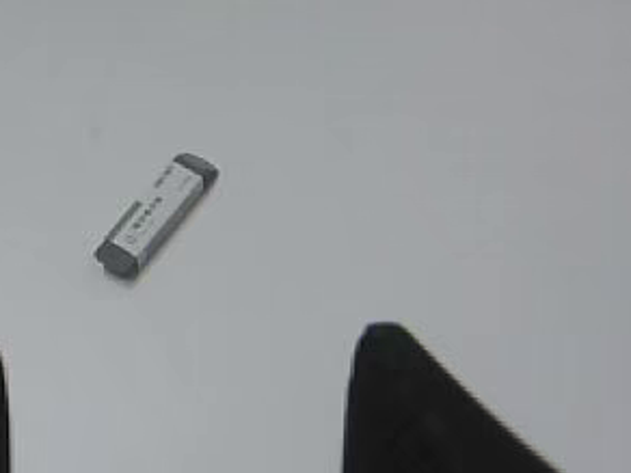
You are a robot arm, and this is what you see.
Question: Is the spot at <217, 469> nearer to the camera than the spot at <476, 35>, or the other way round?
Answer: Pretty sure it's the spot at <217, 469>.

Question: Checking: how far is the spot at <338, 400> from my camera right now?
Answer: It's roughly 37.6 cm from the lens.

Question: Can you tell how much farther the camera is from the spot at <567, 26> than from the spot at <256, 430>?
Answer: Looks like 11.1 cm.

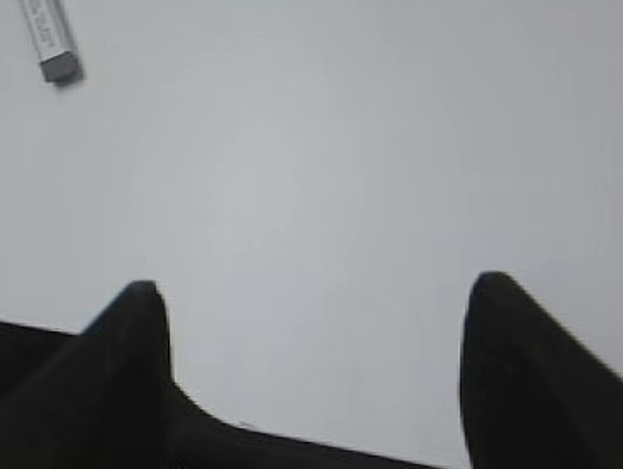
Question: Is the spot at <77, 446> nearer to the camera than the spot at <14, 126>, or the other way round?
Answer: Pretty sure it's the spot at <77, 446>.

Question: Checking: how far is the spot at <4, 420> from my camera right now?
Answer: It's roughly 8.5 cm from the lens.

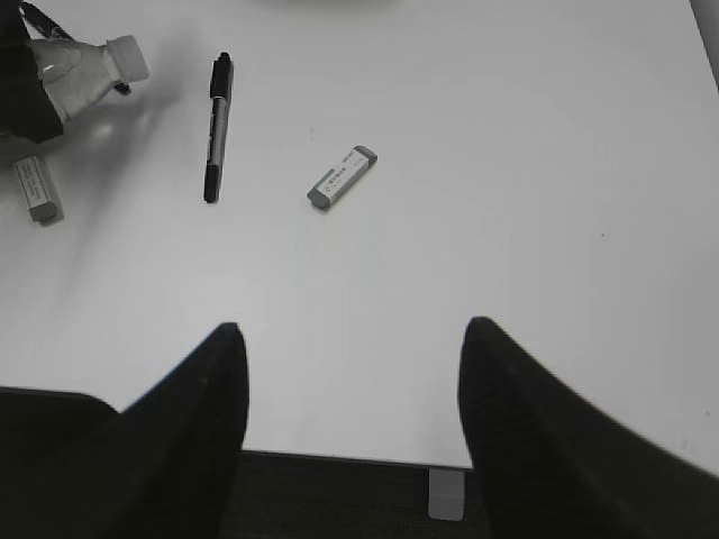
Question: Is the spot at <283, 413> nearer to the camera than the spot at <254, 116>, or the other way round?
Answer: Pretty sure it's the spot at <283, 413>.

Question: Checking: how far is the spot at <517, 39> from my camera right now?
Answer: It's roughly 47.0 cm from the lens.

